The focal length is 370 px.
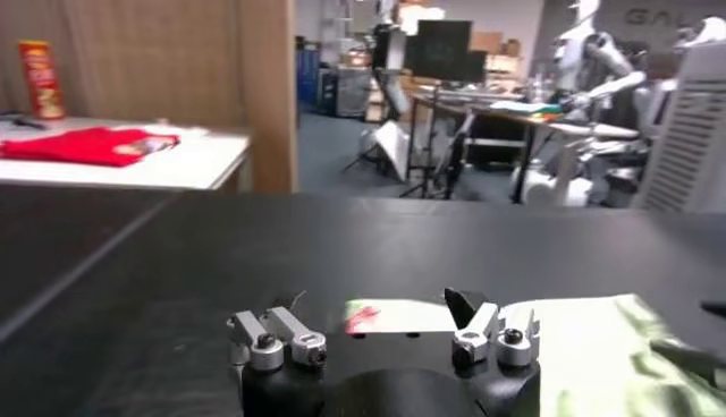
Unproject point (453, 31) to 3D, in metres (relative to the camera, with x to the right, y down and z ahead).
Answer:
(0.504, -1.005, 2.087)

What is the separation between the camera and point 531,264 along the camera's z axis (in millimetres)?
466

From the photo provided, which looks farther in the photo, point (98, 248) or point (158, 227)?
point (158, 227)

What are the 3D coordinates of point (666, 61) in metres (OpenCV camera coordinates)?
(5.635, -2.756, 6.868)

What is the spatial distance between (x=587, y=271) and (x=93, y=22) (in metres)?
1.46

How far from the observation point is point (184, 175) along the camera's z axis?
0.71m

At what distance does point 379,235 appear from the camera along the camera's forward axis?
0.51m

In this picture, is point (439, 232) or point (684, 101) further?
point (684, 101)

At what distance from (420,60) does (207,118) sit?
135.3 cm

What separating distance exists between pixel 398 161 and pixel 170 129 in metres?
2.53

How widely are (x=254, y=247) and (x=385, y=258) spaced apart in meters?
0.16

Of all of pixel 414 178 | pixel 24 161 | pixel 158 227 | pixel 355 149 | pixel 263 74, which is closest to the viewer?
pixel 158 227

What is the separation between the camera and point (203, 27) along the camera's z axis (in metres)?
1.24

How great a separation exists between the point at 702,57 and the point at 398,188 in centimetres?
215.8

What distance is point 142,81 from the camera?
4.072 feet

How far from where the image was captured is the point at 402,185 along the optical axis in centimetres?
328.0

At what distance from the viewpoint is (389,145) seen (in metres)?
3.32

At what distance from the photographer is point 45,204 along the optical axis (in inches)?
20.85

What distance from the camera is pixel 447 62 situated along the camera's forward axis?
7.002 ft

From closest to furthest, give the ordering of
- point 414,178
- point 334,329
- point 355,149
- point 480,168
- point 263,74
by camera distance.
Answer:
point 334,329, point 263,74, point 414,178, point 480,168, point 355,149

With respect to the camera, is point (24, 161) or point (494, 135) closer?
point (24, 161)

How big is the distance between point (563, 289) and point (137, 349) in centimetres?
42.2

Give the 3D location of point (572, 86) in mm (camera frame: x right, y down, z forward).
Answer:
(1481, -874, 2625)
